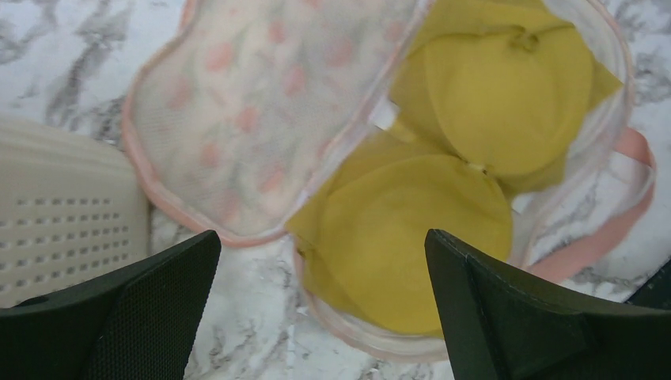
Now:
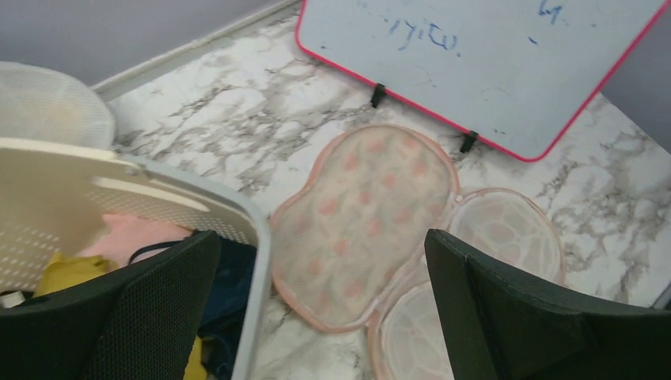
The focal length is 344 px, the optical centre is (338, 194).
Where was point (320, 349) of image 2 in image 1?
[232, 268]
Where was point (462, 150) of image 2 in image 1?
out of view
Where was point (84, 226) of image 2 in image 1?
out of view
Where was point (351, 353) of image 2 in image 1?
[278, 269]
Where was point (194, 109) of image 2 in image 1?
out of view
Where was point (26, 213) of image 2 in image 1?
out of view
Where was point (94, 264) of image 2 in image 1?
out of view
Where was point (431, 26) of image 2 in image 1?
out of view
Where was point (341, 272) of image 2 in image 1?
[250, 157]
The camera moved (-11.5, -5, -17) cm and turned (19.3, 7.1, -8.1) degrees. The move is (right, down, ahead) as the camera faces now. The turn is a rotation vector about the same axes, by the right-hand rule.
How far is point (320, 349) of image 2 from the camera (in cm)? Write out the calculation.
Same point in image 1: (232, 268)
Lens distortion: small
Without the rotation = (232, 268) rotated by (-19.3, -7.1, 8.1) degrees = (143, 389)
Parallax in x = 143 - 320 = -177 px
Pixels from centre = 143 - 338 = -195 px
Depth = (focal length * move right - pixels from centre * move ahead) / parallax = (344 * (-11.5) - (-195) * (-17)) / (-177) = (-3956 - 3315) / (-177) = -7271 / (-177) = 41.1 cm
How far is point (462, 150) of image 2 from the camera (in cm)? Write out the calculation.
Same point in image 1: out of view, so can't triangulate
Depth by eye: about 51.7 cm
